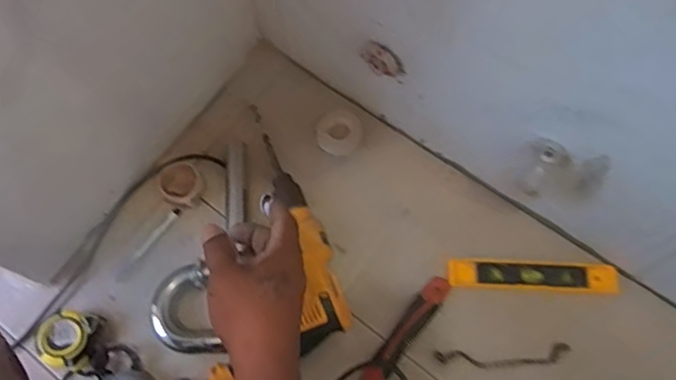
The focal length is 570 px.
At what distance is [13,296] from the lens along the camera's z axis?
0.776 metres

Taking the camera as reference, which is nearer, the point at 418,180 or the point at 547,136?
the point at 547,136

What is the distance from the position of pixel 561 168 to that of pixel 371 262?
0.289 metres

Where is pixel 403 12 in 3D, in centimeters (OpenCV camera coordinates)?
(7.3, -19.8, 63.8)

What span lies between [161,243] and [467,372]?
0.458m

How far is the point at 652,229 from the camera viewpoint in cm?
66.8

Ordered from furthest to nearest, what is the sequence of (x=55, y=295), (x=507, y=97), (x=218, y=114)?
1. (x=218, y=114)
2. (x=55, y=295)
3. (x=507, y=97)

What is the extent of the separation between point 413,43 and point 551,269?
36.0 cm

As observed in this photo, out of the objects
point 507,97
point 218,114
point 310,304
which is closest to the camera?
point 507,97

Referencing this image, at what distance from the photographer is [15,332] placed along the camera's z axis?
2.544 feet

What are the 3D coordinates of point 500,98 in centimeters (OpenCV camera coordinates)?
(18.2, -10.2, 63.7)

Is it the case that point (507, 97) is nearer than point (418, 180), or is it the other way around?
point (507, 97)

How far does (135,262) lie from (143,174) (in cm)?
12.9

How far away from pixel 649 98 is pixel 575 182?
0.180m

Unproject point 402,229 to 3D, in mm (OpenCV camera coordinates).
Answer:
(93, 57, 820)

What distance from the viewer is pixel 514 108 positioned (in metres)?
0.640

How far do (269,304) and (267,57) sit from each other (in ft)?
1.923

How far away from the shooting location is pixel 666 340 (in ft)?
2.305

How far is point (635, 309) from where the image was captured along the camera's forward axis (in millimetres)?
744

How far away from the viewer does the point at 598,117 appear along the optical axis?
56.9cm

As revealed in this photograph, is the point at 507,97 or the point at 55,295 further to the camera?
the point at 55,295

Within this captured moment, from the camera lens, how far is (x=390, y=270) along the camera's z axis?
2.606ft

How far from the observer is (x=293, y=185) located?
801 millimetres
